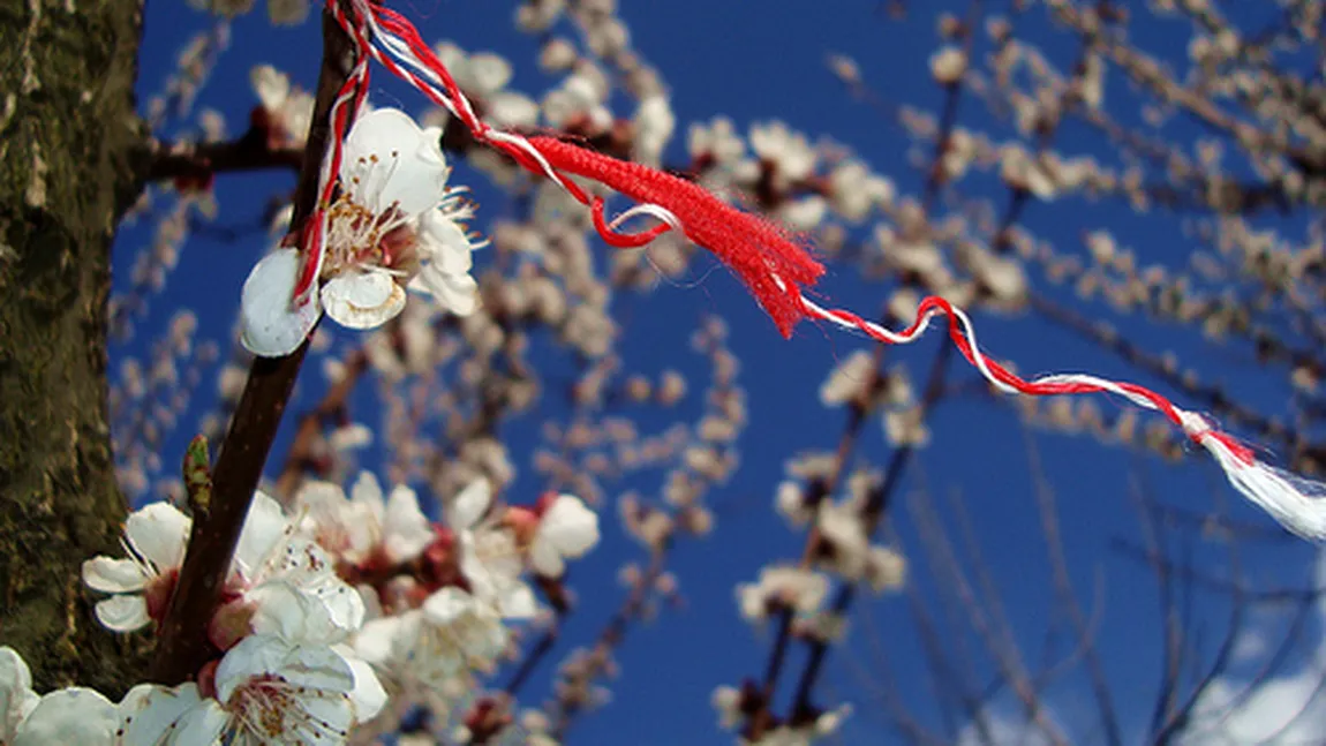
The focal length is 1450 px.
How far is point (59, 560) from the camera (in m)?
0.162
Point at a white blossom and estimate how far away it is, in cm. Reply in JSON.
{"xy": [371, 241], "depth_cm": 15.2}
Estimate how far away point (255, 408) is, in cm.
14.0
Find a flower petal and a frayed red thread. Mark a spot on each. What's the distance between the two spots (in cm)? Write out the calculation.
Flower petal: at (283, 665), depth ≈ 14.7 cm
Frayed red thread: at (701, 227), depth ≈ 14.2 cm
Gap across the image ≈ 6.1 cm
Depth gap = 14.7 - 14.2 = 0.5 cm
Total distance = √(gap across the image² + depth gap²) = √(6.1² + 0.5²) = 6.1 cm
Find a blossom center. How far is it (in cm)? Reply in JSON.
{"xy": [369, 239], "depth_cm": 15.1}
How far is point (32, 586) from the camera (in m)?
0.159
